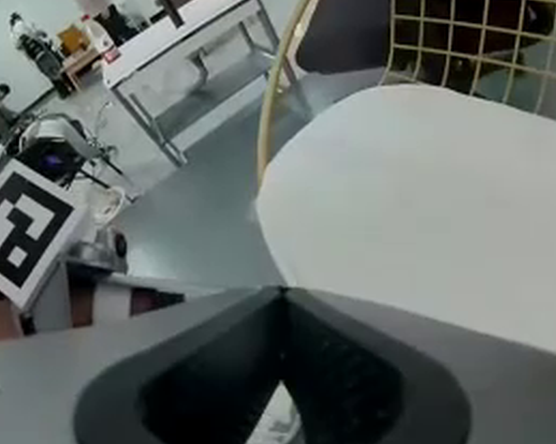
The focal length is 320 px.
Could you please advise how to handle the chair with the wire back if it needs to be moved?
Grip it firmly by its metal frame and move it slowly so that it doesn't tip or bump anything nearby.
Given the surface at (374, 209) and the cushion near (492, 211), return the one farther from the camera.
The surface at (374, 209)
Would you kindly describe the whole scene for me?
A dark gripper is at the bottom of the view, facing a large white padded-looking surface beside a gold-coloured wire chair back. Behind it is a room with a grey floor, a white-topped metal table and assorted equipment. A black-and-white square marker is visible on the left.
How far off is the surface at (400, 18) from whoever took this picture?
14.5 inches
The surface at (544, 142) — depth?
10.6 inches
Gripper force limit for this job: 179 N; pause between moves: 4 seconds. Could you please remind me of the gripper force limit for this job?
The gripper force limit for this job is 179 N.
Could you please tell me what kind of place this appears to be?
An indoor lab or workshop
